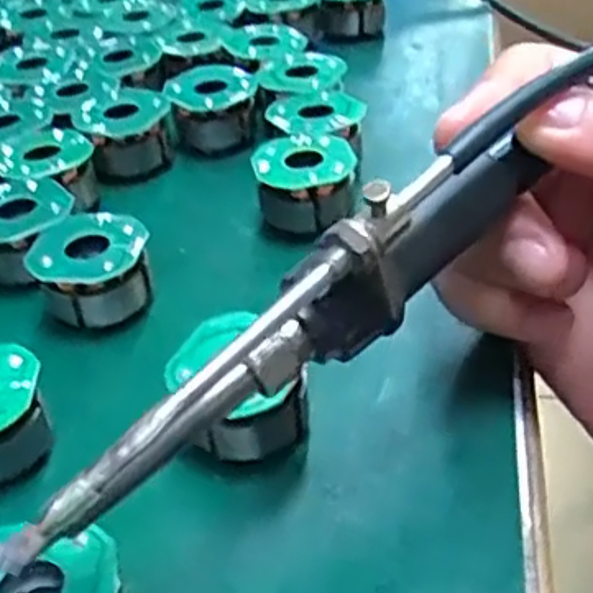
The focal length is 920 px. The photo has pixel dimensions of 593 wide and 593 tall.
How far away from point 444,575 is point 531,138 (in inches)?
3.45

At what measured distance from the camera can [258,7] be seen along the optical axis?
385mm

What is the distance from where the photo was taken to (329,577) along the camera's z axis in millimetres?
184

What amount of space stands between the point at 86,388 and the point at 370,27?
0.231 metres

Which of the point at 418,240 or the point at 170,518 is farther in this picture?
the point at 170,518

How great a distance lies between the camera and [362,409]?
0.726ft

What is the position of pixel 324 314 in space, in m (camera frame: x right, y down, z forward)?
(0.005, 0.003, 0.165)

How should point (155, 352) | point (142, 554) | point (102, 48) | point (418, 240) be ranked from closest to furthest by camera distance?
1. point (418, 240)
2. point (142, 554)
3. point (155, 352)
4. point (102, 48)

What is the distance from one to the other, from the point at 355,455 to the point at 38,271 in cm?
9.8

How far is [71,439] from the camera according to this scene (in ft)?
0.733

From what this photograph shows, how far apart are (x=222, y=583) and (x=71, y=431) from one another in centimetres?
6.2

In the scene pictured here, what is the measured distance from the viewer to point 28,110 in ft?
1.057

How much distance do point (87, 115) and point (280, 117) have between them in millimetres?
66

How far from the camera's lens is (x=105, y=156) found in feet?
1.025

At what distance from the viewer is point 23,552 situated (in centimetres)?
15.5

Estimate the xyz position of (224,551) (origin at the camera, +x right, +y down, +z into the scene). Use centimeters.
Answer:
(-1.5, 5.4, 19.2)

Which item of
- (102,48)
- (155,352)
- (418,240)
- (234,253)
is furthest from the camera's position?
(102,48)

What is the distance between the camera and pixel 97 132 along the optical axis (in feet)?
1.006

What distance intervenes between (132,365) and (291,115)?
0.343 ft

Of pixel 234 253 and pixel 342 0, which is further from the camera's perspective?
pixel 342 0

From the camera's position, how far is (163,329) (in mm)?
258

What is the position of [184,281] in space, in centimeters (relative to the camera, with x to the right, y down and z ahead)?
(-3.3, -0.4, 27.1)
